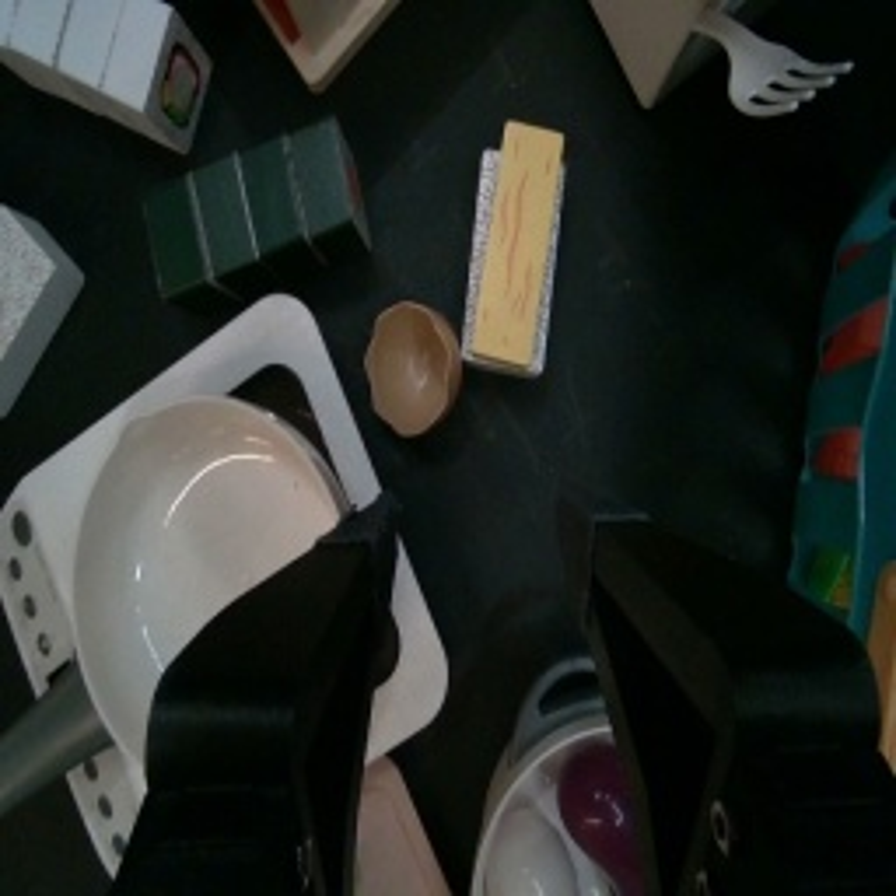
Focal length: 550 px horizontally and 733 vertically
The small brown bowl has a width of 4.4 cm.
The yellow bar lies at roughly 23.2 cm from the camera.
The camera is separated from the small brown bowl by 24.6 cm.
In this image, the depth of the dark green block is roughly 23.3 cm.
